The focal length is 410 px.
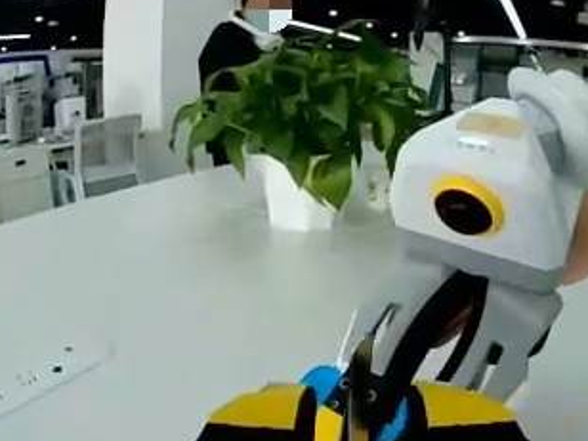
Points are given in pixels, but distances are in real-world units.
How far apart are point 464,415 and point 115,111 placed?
3.766 metres

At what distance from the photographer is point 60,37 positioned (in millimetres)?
4752

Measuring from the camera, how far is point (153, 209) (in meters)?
0.815

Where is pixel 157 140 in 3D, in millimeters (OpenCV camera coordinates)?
(-1032, -581, 2857)

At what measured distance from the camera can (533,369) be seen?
0.288 meters

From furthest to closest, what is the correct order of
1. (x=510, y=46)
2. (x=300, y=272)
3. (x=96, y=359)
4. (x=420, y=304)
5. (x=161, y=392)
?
(x=510, y=46), (x=300, y=272), (x=96, y=359), (x=161, y=392), (x=420, y=304)

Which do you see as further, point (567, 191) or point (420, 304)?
point (420, 304)

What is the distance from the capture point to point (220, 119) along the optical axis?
1.836 ft

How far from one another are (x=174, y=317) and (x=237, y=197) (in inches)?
19.70

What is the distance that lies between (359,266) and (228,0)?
11.124 ft

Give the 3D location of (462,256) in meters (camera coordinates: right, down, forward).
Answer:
(0.068, 0.015, 0.154)

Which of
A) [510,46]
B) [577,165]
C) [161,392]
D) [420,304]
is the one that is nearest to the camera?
[577,165]

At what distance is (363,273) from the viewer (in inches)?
19.73

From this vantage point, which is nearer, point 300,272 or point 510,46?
point 300,272

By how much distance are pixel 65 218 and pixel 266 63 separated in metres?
0.524

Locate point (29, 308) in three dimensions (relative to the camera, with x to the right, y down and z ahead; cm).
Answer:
(-32.8, 10.8, 40.9)

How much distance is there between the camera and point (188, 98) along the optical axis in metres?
3.101

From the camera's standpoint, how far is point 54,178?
7.469 feet

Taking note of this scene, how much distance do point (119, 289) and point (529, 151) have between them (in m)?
0.478

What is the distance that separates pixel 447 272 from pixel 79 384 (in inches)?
12.24

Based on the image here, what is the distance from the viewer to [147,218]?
75.3cm

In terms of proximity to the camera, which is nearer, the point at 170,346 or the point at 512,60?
the point at 170,346

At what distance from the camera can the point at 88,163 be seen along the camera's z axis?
2270mm
